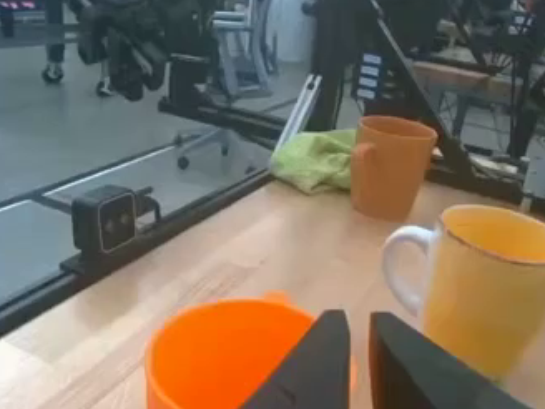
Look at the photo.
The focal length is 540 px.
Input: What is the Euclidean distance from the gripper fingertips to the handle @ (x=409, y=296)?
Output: 29.2cm
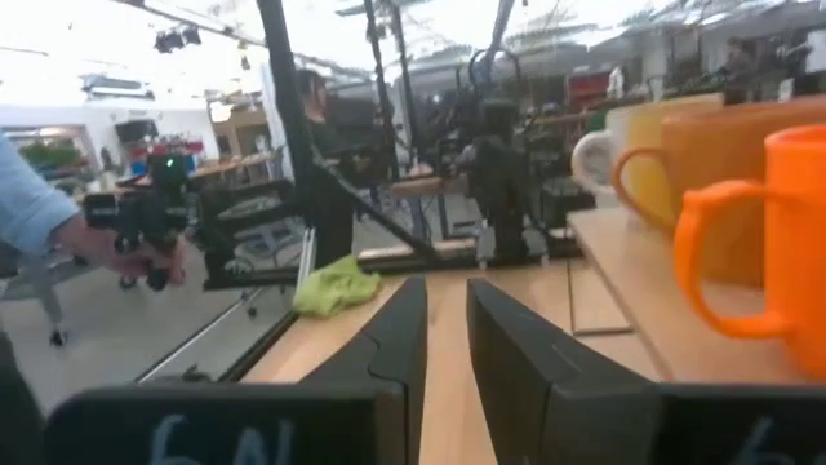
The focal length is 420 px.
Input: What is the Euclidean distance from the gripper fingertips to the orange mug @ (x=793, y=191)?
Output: 12.9cm
